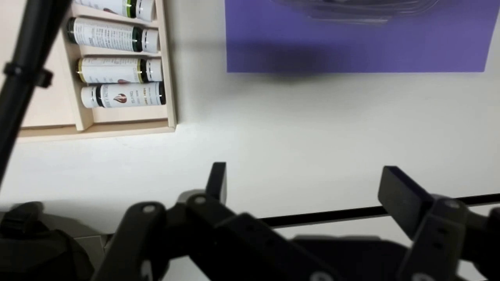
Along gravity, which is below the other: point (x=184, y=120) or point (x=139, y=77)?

Point (x=184, y=120)

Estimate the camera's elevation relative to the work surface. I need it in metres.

0.323 metres

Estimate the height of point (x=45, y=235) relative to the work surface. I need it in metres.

0.018 metres

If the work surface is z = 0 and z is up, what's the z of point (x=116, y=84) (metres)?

0.020 metres

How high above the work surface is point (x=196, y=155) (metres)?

0.000 metres

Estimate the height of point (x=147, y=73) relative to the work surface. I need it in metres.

0.022 metres

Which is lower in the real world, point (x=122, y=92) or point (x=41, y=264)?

Point (x=122, y=92)

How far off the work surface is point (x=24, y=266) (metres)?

0.066 metres

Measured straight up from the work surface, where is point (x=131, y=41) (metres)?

0.020 metres

